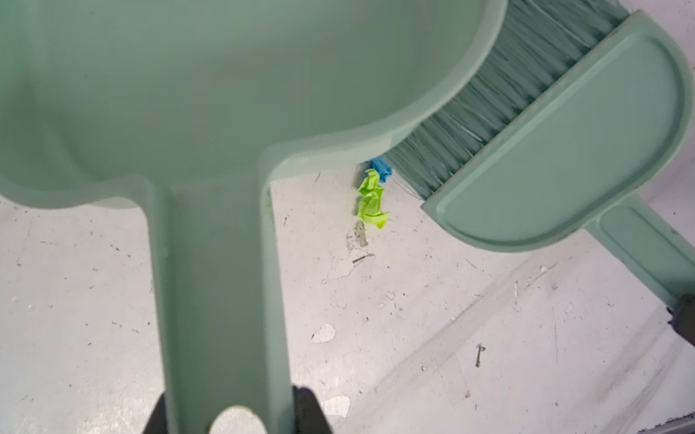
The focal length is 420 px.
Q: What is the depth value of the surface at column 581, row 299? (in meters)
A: 0.430 meters
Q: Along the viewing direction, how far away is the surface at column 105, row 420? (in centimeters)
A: 23.6 centimeters
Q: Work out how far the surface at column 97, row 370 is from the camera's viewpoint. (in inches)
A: 9.2 inches
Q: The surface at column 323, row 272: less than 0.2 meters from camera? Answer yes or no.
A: no
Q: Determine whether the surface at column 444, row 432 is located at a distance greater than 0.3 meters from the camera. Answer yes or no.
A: yes
